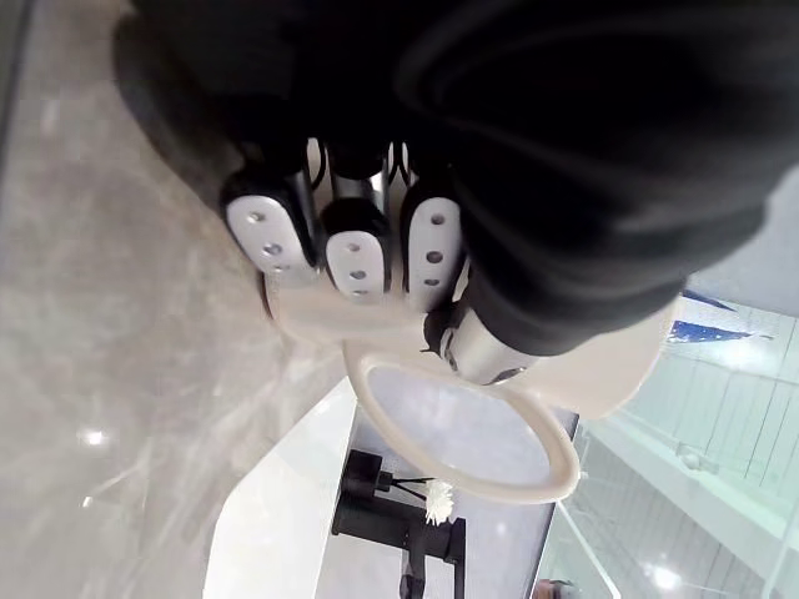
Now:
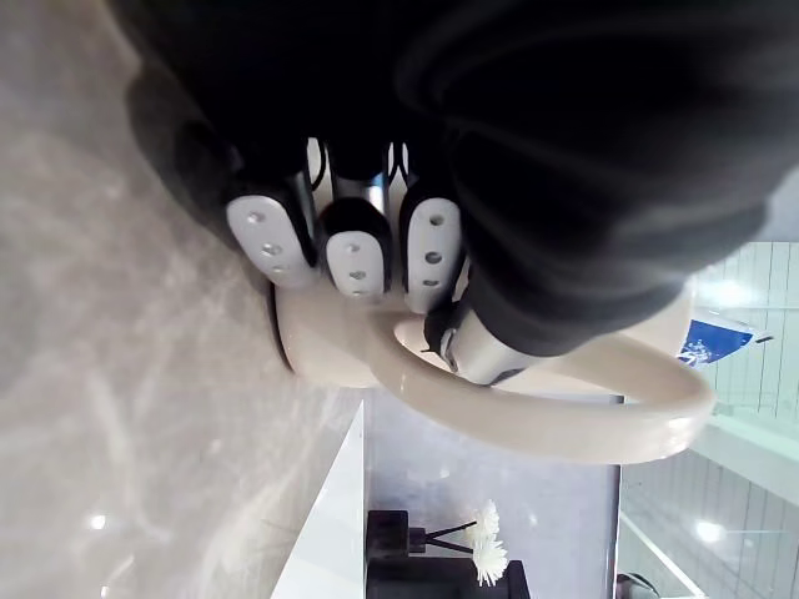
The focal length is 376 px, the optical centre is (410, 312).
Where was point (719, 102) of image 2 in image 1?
on the gripper
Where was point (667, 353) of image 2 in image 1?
hidden
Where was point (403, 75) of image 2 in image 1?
on the gripper
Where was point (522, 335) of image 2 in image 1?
on the gripper
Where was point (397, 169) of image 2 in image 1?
on the gripper
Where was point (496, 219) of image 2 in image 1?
on the gripper
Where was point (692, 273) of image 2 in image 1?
on the gripper
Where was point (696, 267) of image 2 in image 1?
on the gripper
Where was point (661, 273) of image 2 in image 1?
on the gripper
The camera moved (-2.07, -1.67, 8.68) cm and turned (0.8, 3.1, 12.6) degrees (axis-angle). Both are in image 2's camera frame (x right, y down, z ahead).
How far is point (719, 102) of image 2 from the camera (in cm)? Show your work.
Match in image 1: it moves with the camera, so can't triangulate
Depth ~ 4.2 cm
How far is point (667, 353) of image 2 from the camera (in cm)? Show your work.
Match in image 1: hidden, so can't triangulate
Depth ~ 15.4 cm
